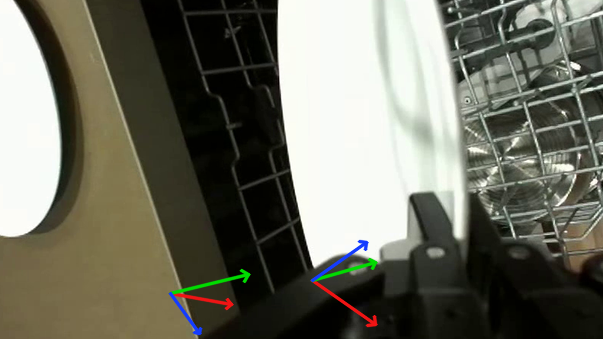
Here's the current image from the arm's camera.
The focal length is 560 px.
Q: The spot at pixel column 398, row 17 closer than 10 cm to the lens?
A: No
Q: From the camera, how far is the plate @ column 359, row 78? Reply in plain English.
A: 21.9 cm from the camera.
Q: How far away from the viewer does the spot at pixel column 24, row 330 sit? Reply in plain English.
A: Roughly 49.8 cm.
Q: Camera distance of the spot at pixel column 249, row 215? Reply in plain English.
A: Depth: 54.4 cm.
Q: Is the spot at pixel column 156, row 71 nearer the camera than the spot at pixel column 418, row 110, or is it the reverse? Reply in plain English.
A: The spot at pixel column 418, row 110 is nearer.
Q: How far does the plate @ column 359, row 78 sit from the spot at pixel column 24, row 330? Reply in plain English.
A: About 41.8 cm apart.
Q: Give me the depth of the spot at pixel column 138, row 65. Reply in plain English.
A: That's 36.2 cm.
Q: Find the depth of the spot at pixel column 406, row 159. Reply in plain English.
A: I'd estimate 20.0 cm.
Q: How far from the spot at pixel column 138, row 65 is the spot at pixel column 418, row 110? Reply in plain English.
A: They're about 23.0 cm apart.
